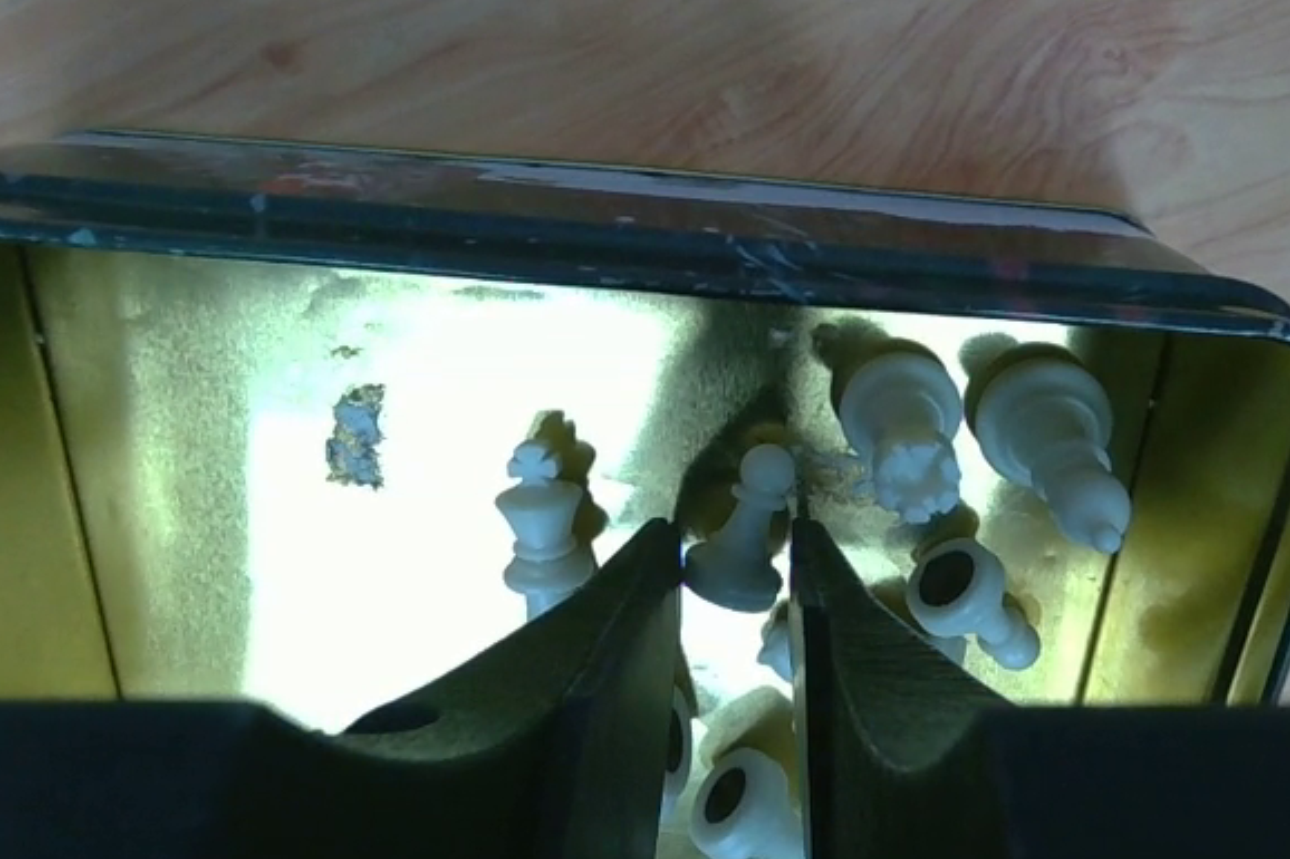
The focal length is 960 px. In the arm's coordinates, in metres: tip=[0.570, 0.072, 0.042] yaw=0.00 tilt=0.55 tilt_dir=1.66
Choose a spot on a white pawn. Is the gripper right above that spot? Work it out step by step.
White pawn: pixel (730, 576)
Where the gripper would land: (733, 546)
Offset right in the picture ~ 0.000 m
Offset up in the picture ~ -0.003 m
Picture right, in the arm's axes = (cos(yaw), sin(yaw)) = (cos(0.00), sin(0.00)) = (1.000, 0.000)
Picture up, in the arm's axes = (-sin(yaw), cos(yaw)) = (0.000, 1.000)
Move = offset right * picture right + offset up * picture up = 0.000 * (1.000, 0.000) + (-0.003) * (0.000, 1.000) = (0.000, -0.003) m
New position = tip + move = (0.570, 0.072) + (0.000, -0.003) = (0.570, 0.069) m
Distance to move = sqrt(0.000**2 + (-0.003)**2) = 0.003 m
Lined up (within 0.02 m)? 0.003 < 0.02, so yes
